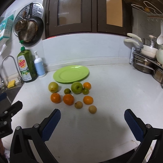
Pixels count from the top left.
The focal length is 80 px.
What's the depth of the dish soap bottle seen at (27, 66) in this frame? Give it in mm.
About 341 millimeters from the camera.
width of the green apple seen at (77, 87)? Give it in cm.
I'd say 4.9 centimeters.
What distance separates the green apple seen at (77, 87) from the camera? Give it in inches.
Depth: 11.9 inches.
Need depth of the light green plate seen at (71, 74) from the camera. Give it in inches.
The camera is 18.1 inches from the light green plate seen at (71, 74).
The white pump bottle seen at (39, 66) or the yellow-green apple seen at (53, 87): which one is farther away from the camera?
That's the white pump bottle.
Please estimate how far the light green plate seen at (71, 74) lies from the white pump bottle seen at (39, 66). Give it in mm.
Looks like 225 millimeters.
